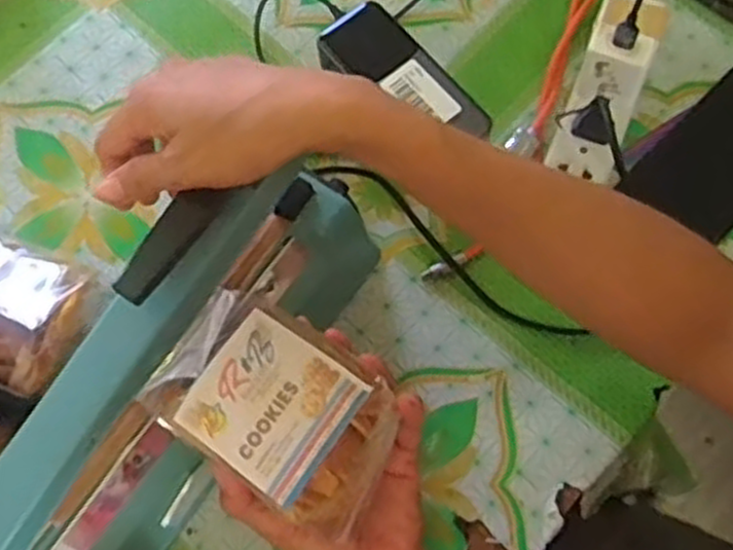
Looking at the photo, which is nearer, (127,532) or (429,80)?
(127,532)

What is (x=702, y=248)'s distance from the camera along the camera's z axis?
1.257 feet

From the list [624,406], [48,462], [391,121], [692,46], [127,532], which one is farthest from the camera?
[692,46]

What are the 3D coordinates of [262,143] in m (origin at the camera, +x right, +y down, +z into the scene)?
(-0.045, -0.057, 0.348)

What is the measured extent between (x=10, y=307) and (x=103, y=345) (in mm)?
70

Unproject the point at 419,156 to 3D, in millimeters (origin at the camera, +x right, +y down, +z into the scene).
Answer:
(23, -52, 353)

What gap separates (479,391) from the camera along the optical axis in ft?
1.69

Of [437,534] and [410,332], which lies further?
[410,332]

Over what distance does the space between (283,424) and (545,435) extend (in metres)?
0.19

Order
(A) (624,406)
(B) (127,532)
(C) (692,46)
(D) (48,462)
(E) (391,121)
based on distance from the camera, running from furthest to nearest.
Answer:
1. (C) (692,46)
2. (A) (624,406)
3. (B) (127,532)
4. (D) (48,462)
5. (E) (391,121)

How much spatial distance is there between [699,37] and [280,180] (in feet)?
1.18

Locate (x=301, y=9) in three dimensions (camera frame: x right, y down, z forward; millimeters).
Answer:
(-49, -201, 613)

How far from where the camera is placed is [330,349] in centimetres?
40.4

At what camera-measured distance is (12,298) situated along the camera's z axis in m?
0.43

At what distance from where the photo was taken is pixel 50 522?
41.2 centimetres

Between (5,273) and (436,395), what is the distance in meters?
0.27

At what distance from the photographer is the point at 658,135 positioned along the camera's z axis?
58.4cm

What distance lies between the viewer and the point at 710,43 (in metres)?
0.59

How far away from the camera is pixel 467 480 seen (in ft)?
1.63

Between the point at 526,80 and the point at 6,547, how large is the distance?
448mm

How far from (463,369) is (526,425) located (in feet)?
0.17

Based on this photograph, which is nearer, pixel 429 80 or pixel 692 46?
pixel 429 80

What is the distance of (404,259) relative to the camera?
552mm
